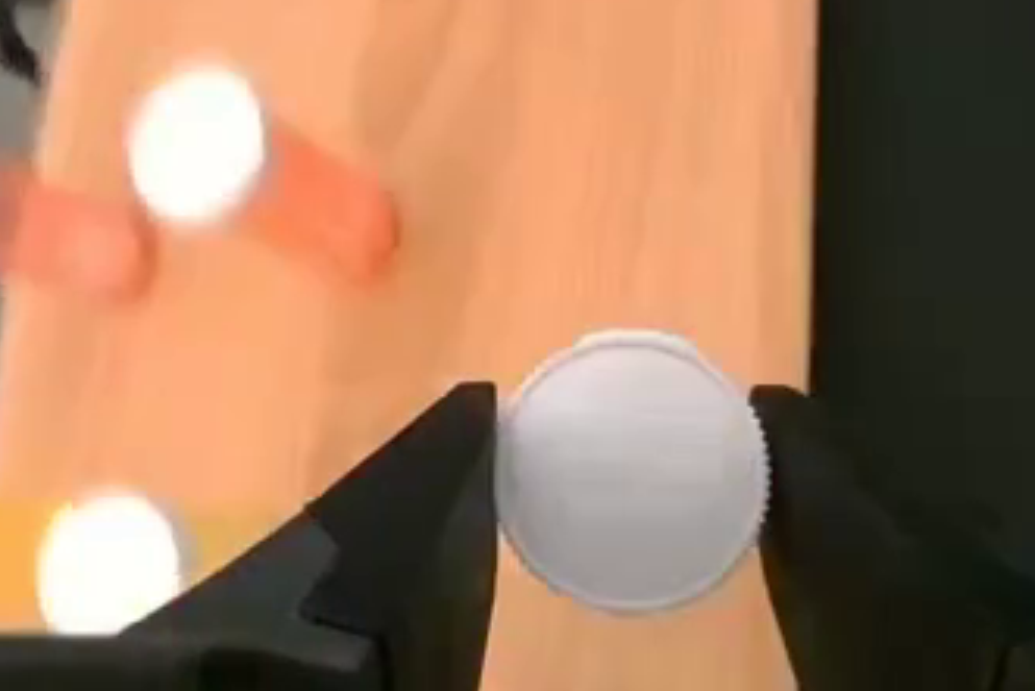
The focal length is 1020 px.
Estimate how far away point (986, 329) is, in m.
0.230
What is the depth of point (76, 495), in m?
0.237
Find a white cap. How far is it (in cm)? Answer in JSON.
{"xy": [630, 448], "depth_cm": 9.6}
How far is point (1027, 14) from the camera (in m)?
0.244
